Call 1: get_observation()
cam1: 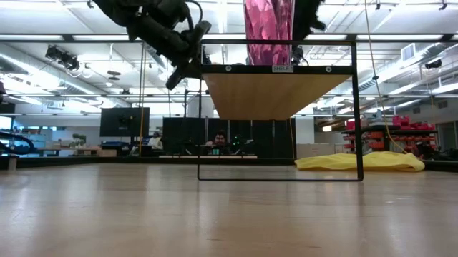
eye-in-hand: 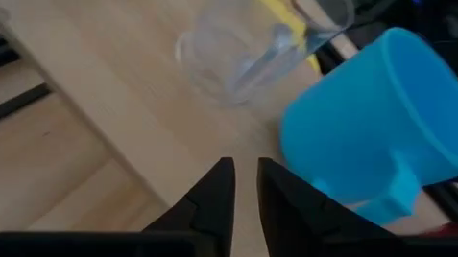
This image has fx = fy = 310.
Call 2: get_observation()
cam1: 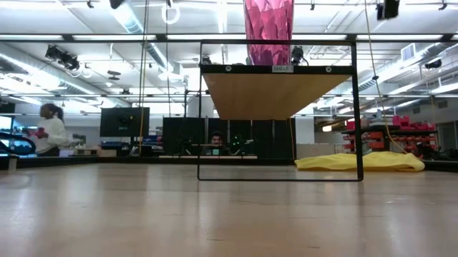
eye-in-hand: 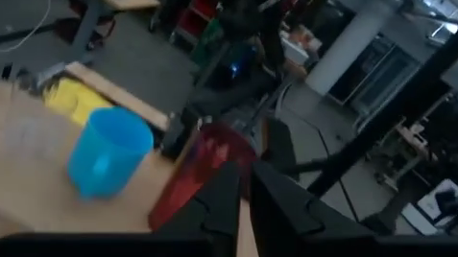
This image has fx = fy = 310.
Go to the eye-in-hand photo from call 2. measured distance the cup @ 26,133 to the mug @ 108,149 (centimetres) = 14.5
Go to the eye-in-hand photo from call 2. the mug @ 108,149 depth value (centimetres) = 35.9
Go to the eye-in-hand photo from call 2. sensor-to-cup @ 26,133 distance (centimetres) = 41.2
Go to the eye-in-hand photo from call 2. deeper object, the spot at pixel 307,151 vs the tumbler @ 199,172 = spot at pixel 307,151
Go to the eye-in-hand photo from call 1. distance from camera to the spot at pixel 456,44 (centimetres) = 47.6
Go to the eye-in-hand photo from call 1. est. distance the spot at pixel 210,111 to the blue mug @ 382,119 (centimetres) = 9.9
